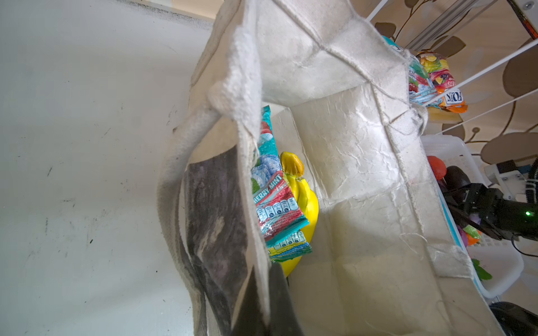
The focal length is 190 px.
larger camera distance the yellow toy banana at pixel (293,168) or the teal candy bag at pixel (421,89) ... teal candy bag
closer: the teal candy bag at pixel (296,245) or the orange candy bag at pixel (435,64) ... teal candy bag
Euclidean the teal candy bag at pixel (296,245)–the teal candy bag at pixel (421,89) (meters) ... 0.364
